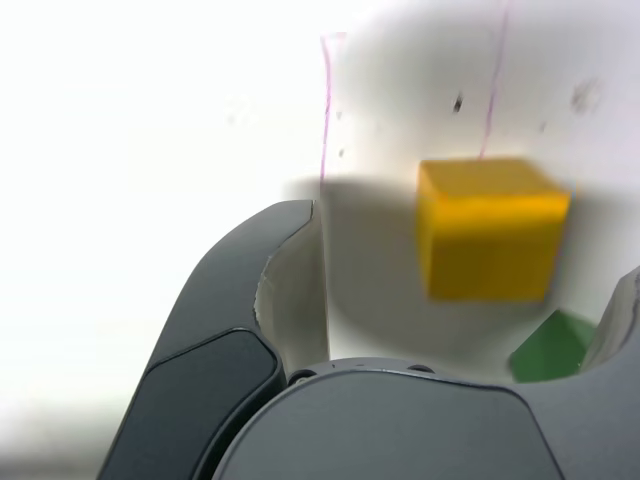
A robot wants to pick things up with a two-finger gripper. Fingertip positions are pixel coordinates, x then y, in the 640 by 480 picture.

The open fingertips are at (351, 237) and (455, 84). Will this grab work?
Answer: No

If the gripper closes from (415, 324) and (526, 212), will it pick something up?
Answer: No

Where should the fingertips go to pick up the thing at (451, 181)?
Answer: [[416, 274], [535, 139]]

